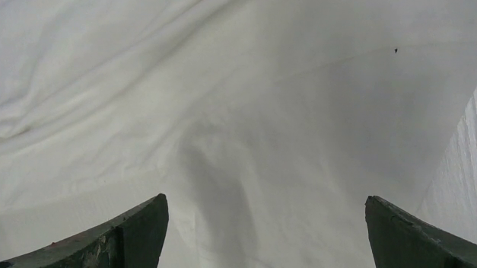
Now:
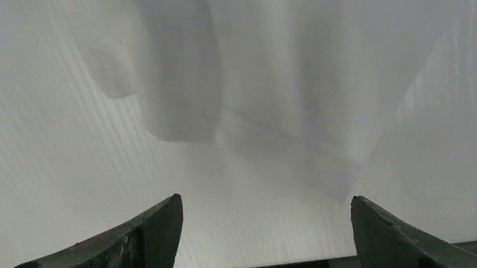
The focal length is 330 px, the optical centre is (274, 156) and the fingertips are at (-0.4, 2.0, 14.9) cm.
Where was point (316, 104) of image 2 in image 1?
[320, 264]
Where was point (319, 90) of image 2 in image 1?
[321, 255]
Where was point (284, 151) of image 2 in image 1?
out of view
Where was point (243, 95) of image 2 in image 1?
[269, 253]
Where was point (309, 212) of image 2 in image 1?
out of view
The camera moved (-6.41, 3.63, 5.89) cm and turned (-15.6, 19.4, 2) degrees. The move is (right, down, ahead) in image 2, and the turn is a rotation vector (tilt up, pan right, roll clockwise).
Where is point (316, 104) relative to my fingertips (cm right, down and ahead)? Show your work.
In image 1: (320, 264)
Lens distortion: small
With the camera's turn undone = (320, 264) rotated by (15.6, -19.4, -2) degrees = (209, 171)
Disparity in x = 209 - 316 = -107 px
Pixels from centre = 209 - 274 = -65 px
Depth = (focal length · move right - pixels from centre · move ahead) / disparity = (330 · (-6.41) - (-65) · 5.89) / (-107) = (-2115.3 - (-382.85)) / (-107) = -1732.45 / (-107) = 16.2 cm
Right of the camera = (x - centre x) · depth / focal length = (316 - 274) · 16.2 / 330 = 2.1 cm
Down from the camera = (y - centre y) · depth / focal length = (104 - 156) · 16.2 / 330 = -2.6 cm
From the fingertips = (right, down, depth) - fingertips = (2.1, -2.6, 16.2) - (-0.4, 2.0, 14.9) = (2.5, -4.6, 1.3) cm
Between the fingers? no
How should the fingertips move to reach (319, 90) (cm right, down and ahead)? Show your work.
In image 1: (321, 255)
Lens distortion: small
With the camera's turn undone = (321, 255) rotated by (15.6, -19.4, -2) degrees = (210, 162)
Disparity in x = 210 - 319 = -109 px
Pixels from centre = 210 - 274 = -64 px
Depth = (focal length · move right - pixels from centre · move ahead) / disparity = (330 · (-6.41) - (-64) · 5.89) / (-109) = (-2115.3 - (-376.96)) / (-109) = -1738.34 / (-109) = 15.9 cm
Right of the camera = (x - centre x) · depth / focal length = (319 - 274) · 15.9 / 330 = 2.2 cm
Down from the camera = (y - centre y) · depth / focal length = (90 - 156) · 15.9 / 330 = -3.2 cm
From the fingertips = (right, down, depth) - fingertips = (2.2, -3.2, 15.9) - (-0.4, 2.0, 14.9) = (2.6, -5.2, 1.0) cm
Between the fingers? no
